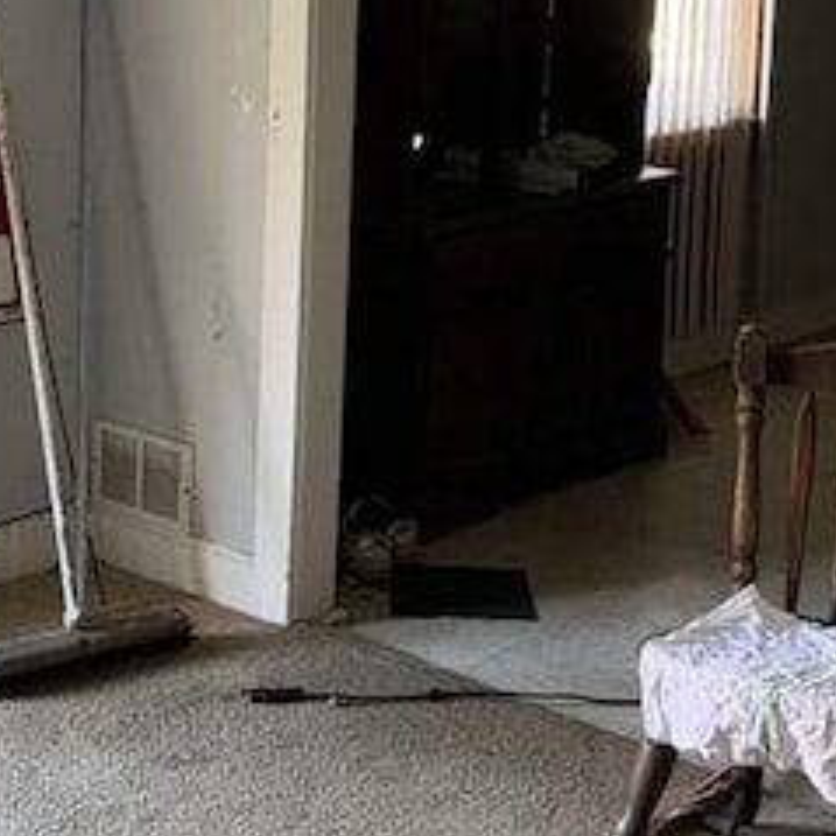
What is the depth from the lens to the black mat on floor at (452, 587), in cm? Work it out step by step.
Edges: (386, 589), (533, 593)
Physical size parallel to the image plane ≈ 29.6 cm
Size in the image = √((533 − 386)² + (593 − 589)²) = 147 px
Focal length ≈ 2060 px
Depth = focal length × physical size ÷ size in the image = 2060 × 29.6 ÷ 147 = 414.8 cm
